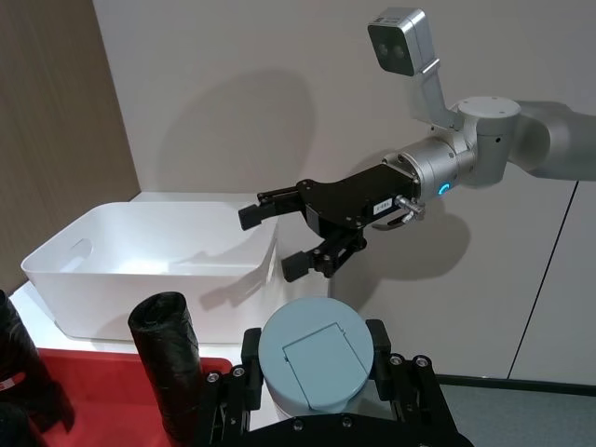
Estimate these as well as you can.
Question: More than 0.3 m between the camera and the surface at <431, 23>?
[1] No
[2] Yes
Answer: [2] Yes

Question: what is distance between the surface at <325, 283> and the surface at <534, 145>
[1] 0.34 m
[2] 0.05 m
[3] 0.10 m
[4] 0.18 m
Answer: [1] 0.34 m

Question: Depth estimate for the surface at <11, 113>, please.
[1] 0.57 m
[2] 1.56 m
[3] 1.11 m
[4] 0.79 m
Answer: [1] 0.57 m

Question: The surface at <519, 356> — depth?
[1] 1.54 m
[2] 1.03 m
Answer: [2] 1.03 m

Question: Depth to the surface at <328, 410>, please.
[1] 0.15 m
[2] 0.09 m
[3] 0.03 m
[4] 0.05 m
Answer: [1] 0.15 m

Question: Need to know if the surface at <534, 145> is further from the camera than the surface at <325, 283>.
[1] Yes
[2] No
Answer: [2] No

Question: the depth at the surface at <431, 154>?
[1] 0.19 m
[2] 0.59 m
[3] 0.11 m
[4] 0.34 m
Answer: [4] 0.34 m

